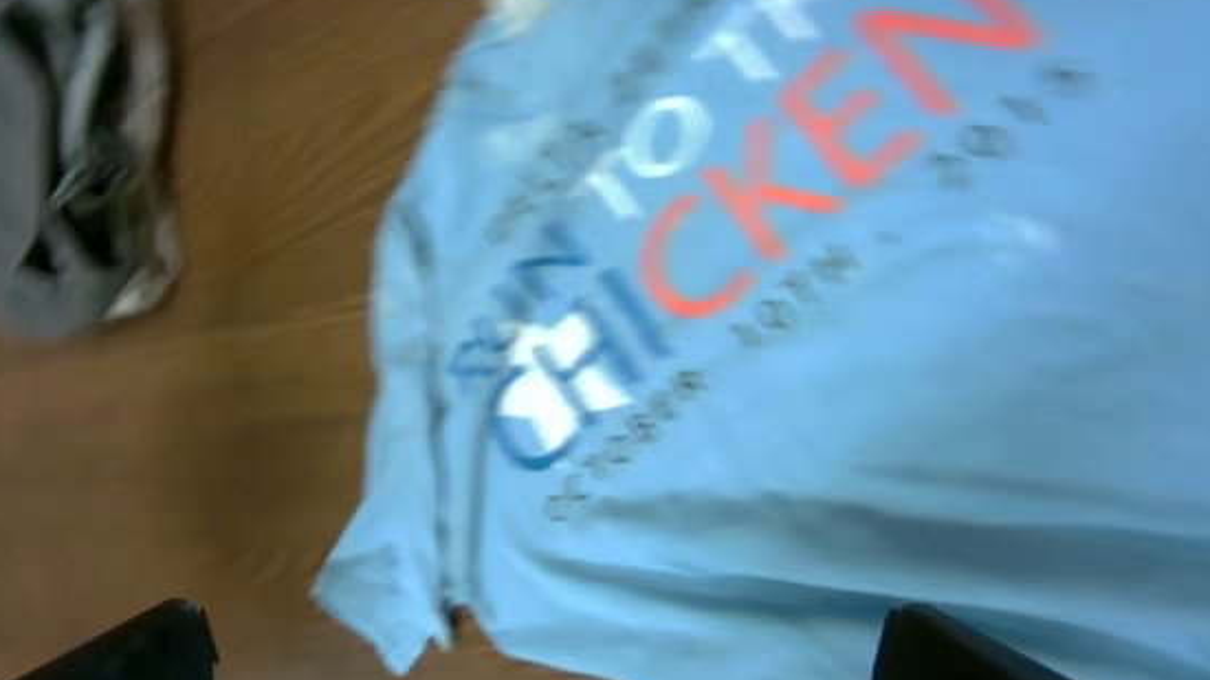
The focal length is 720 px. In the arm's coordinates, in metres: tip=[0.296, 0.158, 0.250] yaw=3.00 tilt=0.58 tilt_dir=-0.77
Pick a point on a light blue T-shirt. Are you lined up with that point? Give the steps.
Light blue T-shirt: at (817, 262)
Spot straight below the gripper: (817, 407)
Gap right in the picture ~ -0.002 m
Gap up in the picture ~ 0.064 m
Picture right, in the arm's axes = (cos(yaw), sin(yaw)) = (cos(3.00), sin(3.00)) = (-0.990, 0.141)
Picture up, in the arm's axes = (-sin(yaw), cos(yaw)) = (-0.141, -0.990)
Move = gap right * picture right + gap up * picture up = -0.002 * (-0.990, 0.141) + 0.064 * (-0.141, -0.990) = (-0.007, -0.064) m
New position = tip + move = (0.296, 0.158) + (-0.007, -0.064) = (0.289, 0.094) m
Length of the move = sqrt((-0.007)**2 + (-0.064)**2) = 0.064 m
Lined up (within 0.02 m)? 0.064 >= 0.02, so no
